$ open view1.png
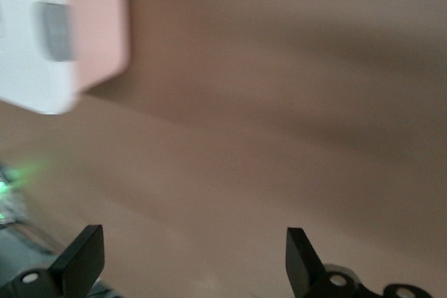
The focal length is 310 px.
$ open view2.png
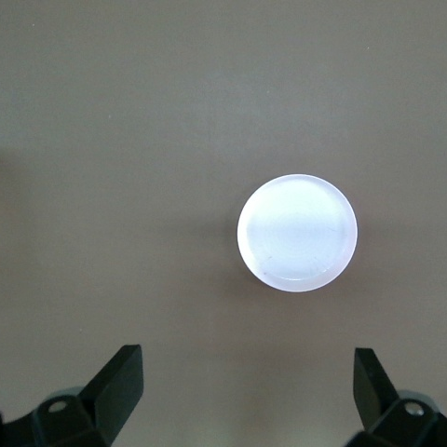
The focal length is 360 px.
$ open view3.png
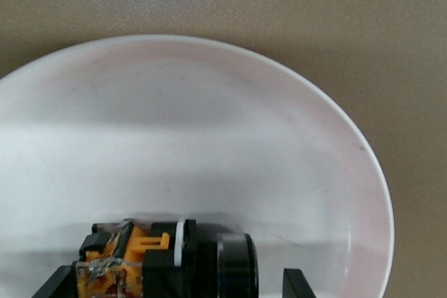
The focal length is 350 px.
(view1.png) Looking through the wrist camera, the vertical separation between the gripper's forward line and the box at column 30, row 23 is 15.0 cm up.
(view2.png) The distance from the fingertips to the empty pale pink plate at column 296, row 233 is 41.6 cm.
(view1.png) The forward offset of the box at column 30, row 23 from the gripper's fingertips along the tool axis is 21.7 cm.
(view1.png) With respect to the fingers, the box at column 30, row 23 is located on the left.
